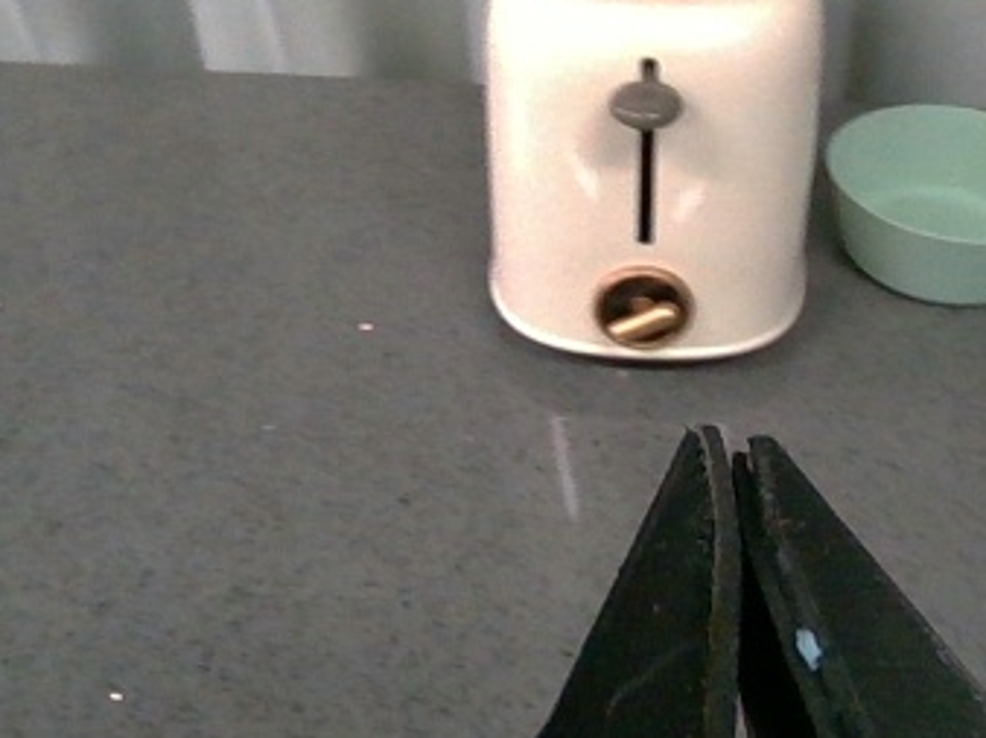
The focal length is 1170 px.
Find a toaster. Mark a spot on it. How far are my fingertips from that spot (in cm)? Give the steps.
Where the fingertips would meet: at (719, 475), depth ≈ 10.2 cm
Toaster: at (654, 83), depth ≈ 39.7 cm
Ahead = object depth - fingertip depth = 39.7 - 10.2 = 29.5 cm
Right of the fingertips ≈ 0.4 cm
Down from the fingertips ≈ -7.1 cm
Total distance = sqrt(ahead^2 + right^2 + down^2) = sqrt(29.5^2 + 0.4^2 + (-7.1)^2) = 30.3 cm
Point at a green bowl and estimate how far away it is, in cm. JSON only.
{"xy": [958, 199], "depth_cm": 59.5}
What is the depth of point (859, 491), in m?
0.437
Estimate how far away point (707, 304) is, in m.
0.457
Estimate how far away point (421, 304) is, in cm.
53.1
